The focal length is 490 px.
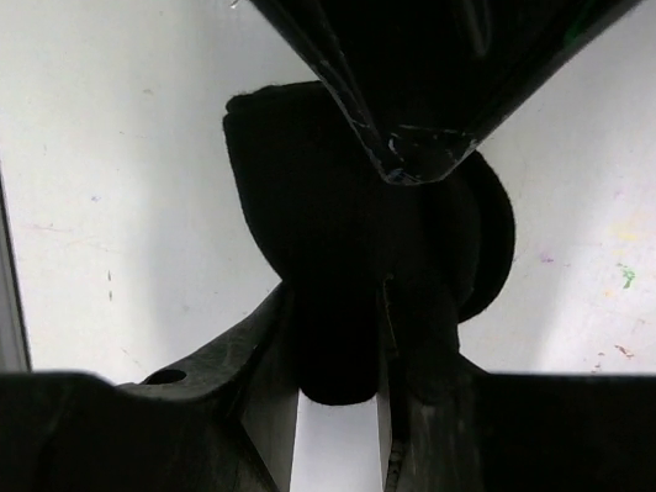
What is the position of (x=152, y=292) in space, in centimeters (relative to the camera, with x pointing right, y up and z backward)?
(-6.3, -1.7, -17.9)

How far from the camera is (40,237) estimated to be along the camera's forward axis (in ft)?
0.57

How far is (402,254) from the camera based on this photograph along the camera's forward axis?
144mm

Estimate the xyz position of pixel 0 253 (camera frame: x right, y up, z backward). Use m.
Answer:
(-0.116, -0.002, -0.177)

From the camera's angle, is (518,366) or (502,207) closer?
(502,207)

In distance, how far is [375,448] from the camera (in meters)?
0.20

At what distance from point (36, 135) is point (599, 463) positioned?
0.577 feet

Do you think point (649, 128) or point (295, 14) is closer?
point (295, 14)

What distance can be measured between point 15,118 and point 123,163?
0.04m

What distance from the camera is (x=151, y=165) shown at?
0.521 ft

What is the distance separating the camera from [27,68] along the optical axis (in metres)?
0.15

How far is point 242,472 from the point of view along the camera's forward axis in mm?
66

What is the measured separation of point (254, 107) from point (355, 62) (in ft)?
0.23

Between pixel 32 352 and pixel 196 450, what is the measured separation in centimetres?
17.1

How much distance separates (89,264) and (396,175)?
0.428 ft

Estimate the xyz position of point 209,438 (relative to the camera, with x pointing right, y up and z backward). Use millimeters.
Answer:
(-13, -21, -55)

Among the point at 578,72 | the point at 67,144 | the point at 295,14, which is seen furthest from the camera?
the point at 67,144

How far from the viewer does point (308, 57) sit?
69 millimetres

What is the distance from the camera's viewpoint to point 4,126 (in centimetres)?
15.8

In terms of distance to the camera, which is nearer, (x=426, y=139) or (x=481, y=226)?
(x=426, y=139)

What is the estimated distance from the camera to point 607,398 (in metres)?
0.03

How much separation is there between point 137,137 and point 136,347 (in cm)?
8.1

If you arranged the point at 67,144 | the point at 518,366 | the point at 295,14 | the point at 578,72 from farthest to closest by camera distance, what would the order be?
the point at 518,366 → the point at 67,144 → the point at 578,72 → the point at 295,14
